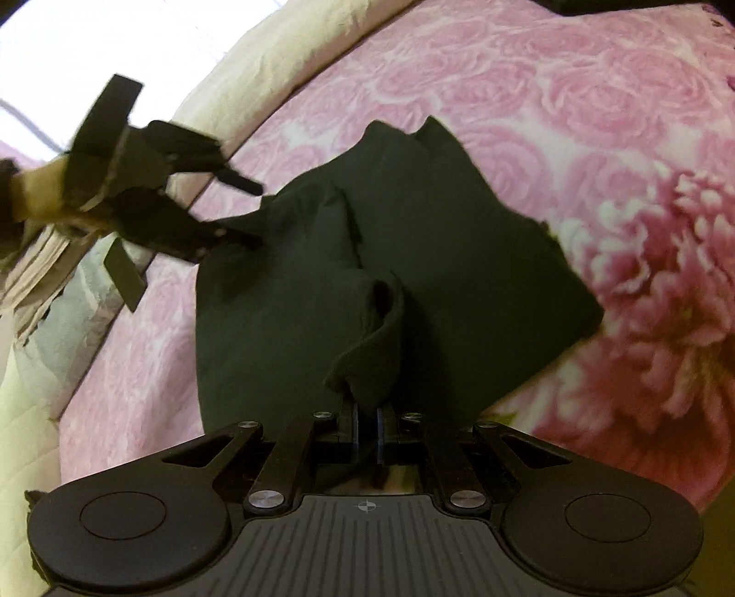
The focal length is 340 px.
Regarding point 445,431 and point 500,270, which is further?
point 500,270

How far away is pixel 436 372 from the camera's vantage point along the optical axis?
0.582 feet

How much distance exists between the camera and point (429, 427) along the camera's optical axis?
0.089 meters

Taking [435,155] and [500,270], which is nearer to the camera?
[500,270]

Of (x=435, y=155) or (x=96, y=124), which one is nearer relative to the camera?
(x=96, y=124)

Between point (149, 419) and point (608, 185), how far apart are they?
23.59 inches

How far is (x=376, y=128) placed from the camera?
1.114ft

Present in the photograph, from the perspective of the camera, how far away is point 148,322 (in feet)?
1.710

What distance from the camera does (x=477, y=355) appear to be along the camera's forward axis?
0.566 feet

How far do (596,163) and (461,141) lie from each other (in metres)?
0.129

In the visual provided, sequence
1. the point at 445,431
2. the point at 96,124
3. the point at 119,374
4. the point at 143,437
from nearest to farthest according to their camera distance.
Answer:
the point at 445,431, the point at 96,124, the point at 143,437, the point at 119,374

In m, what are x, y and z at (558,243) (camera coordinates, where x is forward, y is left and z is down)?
(0.194, -0.132, -0.043)

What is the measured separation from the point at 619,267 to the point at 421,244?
13.7 centimetres

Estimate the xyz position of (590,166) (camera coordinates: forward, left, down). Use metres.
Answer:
(0.200, -0.178, -0.110)

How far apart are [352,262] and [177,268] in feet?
1.353

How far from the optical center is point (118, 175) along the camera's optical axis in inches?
7.39

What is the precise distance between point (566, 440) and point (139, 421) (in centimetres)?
54.4

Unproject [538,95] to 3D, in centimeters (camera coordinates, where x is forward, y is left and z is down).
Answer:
(24.9, -17.5, -21.0)

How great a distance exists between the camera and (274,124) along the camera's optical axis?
524 millimetres

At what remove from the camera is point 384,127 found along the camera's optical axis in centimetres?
33.1

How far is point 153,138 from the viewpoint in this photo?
22.5cm

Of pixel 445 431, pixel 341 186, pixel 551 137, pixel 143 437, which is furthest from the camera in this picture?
pixel 143 437

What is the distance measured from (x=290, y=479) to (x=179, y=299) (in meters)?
0.492
